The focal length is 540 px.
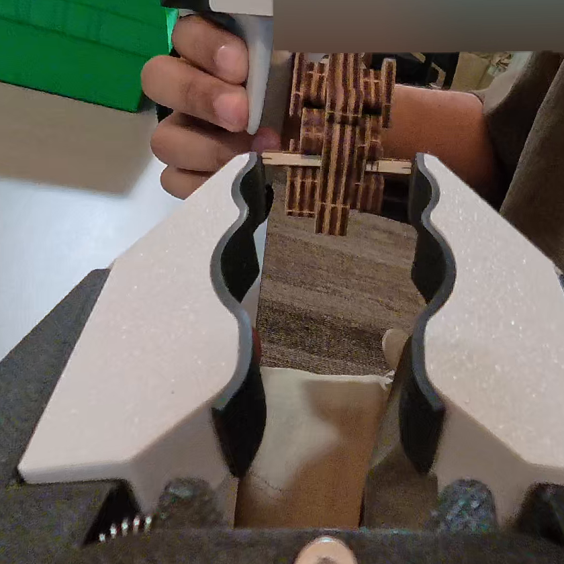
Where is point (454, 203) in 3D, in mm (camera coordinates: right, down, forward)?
(36, -17, 105)

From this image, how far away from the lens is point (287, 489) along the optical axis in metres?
0.27

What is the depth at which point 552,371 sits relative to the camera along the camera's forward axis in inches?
2.89

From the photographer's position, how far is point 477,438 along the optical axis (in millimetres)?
68

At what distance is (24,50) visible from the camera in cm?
40.1

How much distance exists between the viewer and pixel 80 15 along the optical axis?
1.261ft

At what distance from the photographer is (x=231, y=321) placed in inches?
3.34

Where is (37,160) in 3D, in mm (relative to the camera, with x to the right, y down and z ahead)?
(-151, -81, 350)

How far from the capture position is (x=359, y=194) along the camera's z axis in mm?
147

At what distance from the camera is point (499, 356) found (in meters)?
0.08

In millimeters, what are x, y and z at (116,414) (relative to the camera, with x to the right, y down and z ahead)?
(-20, 16, 74)

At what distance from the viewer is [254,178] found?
12.0cm
